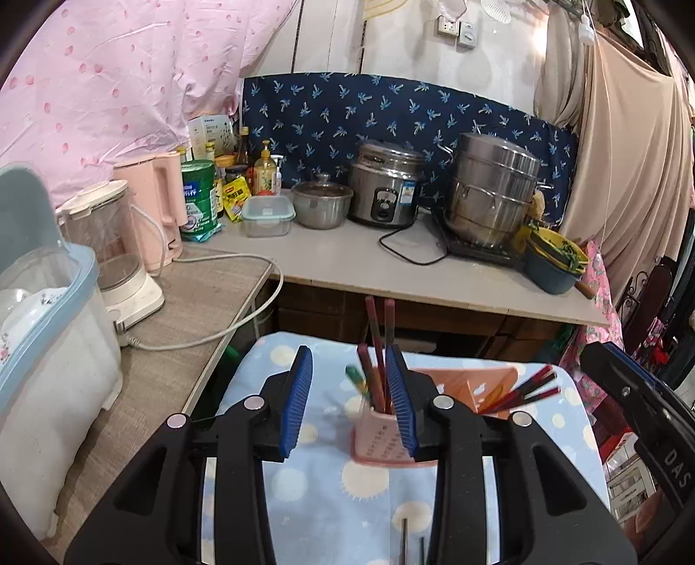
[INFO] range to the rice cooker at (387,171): 72.5 cm
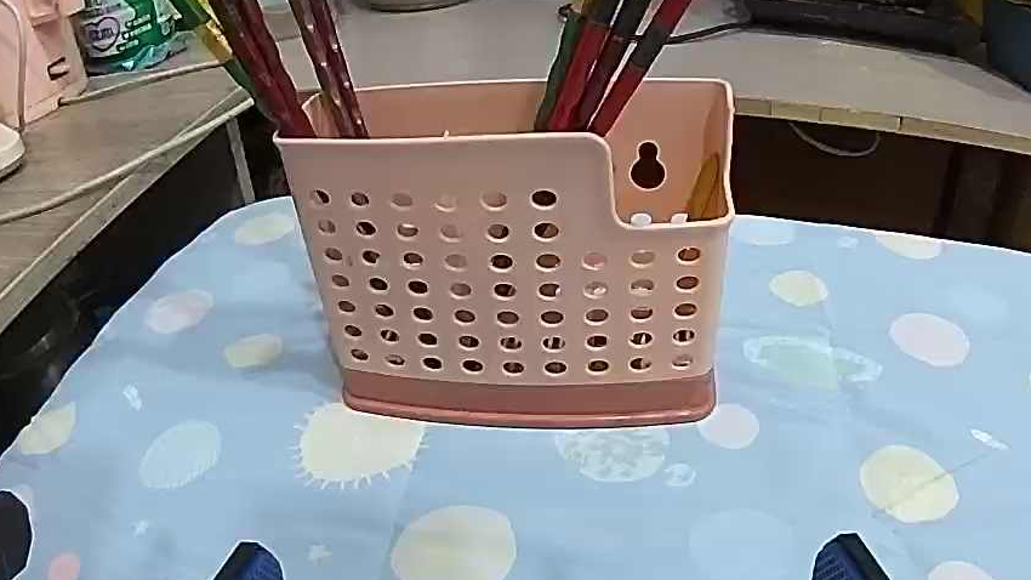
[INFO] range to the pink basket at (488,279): 30.8 cm
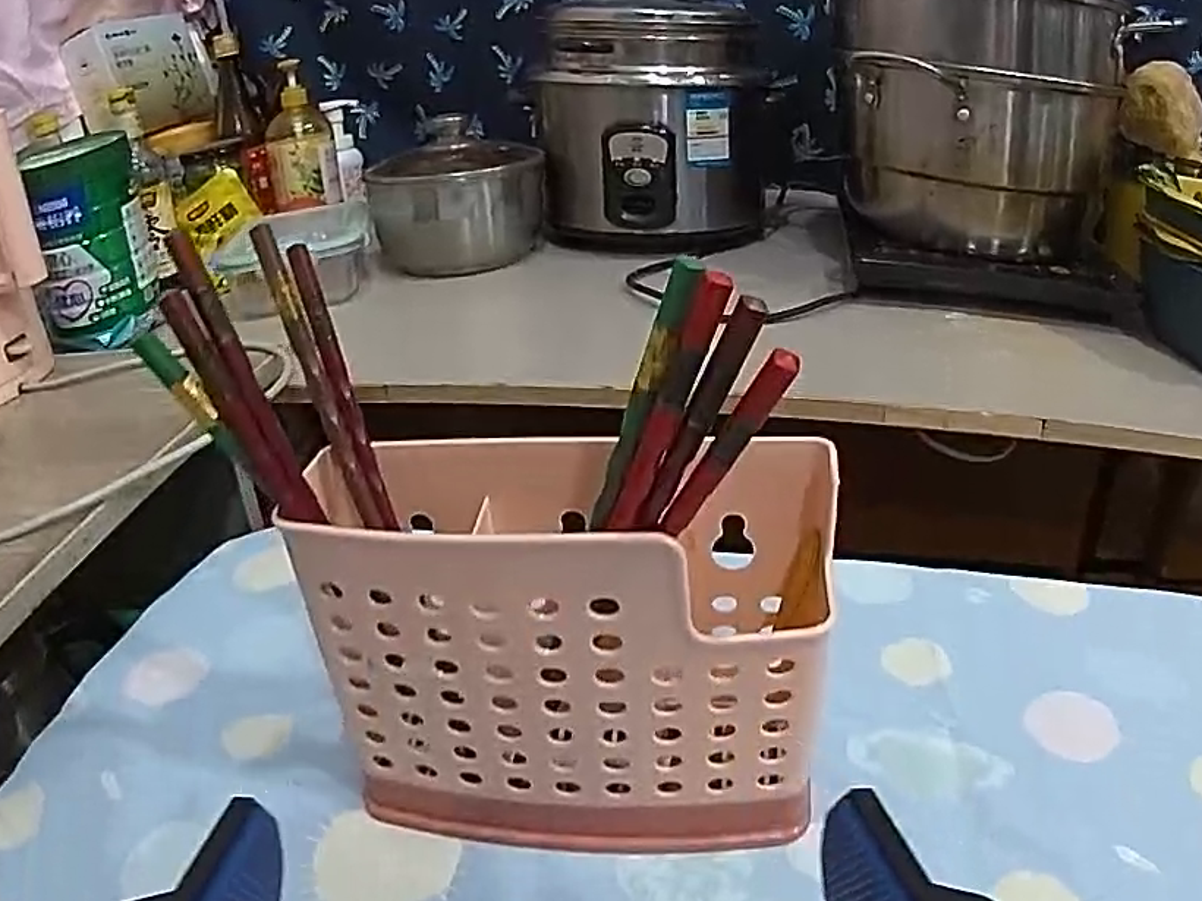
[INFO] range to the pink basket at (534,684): 30.5 cm
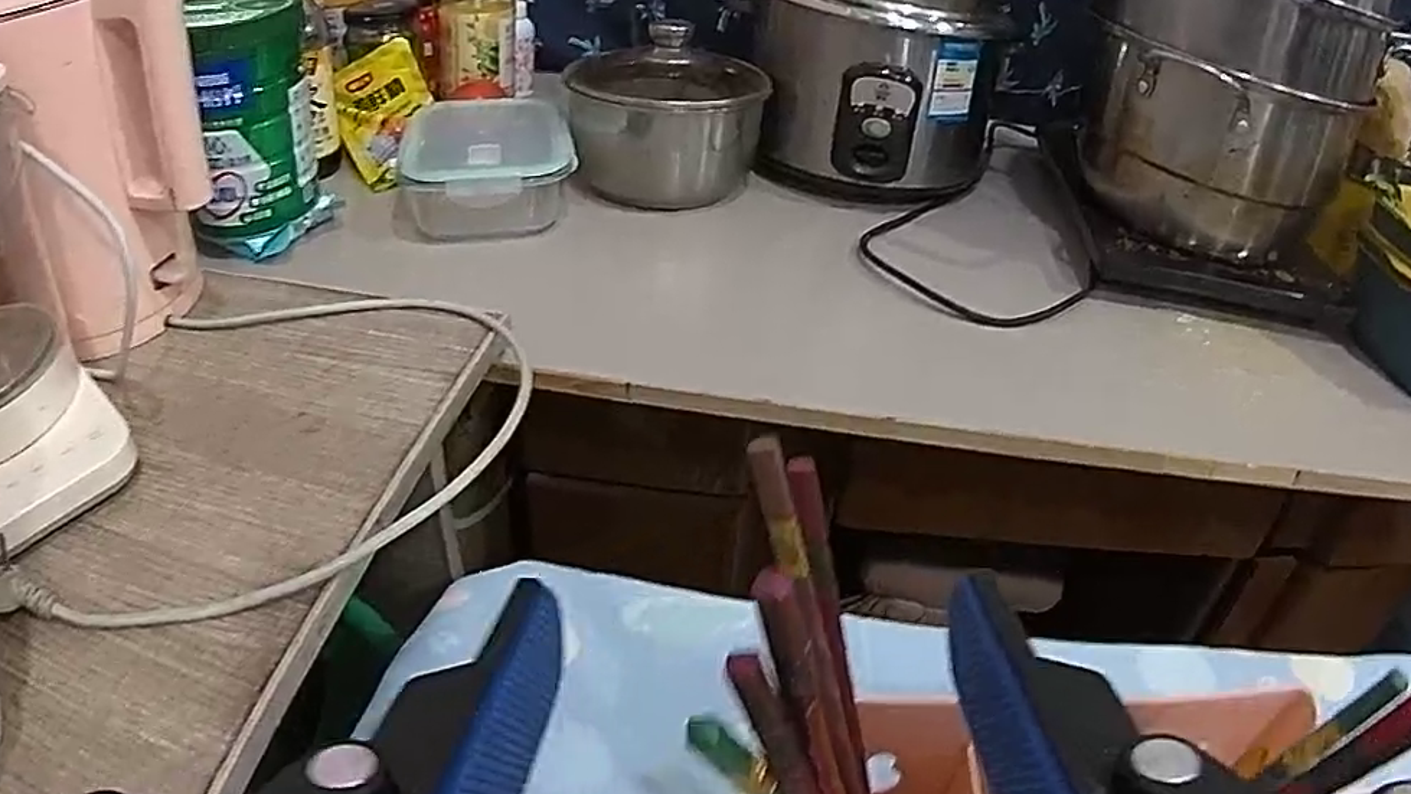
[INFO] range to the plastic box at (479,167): 66.7 cm
